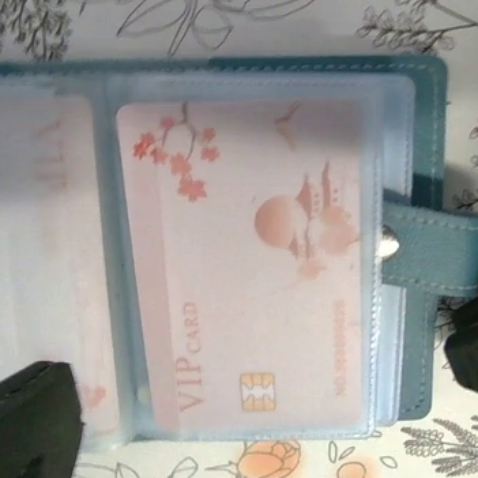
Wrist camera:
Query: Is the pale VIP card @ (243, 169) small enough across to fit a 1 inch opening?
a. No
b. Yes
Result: a
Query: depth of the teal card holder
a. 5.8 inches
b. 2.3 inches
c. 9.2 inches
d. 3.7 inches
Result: a
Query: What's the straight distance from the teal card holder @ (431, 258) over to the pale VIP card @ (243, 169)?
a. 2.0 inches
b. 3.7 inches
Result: a
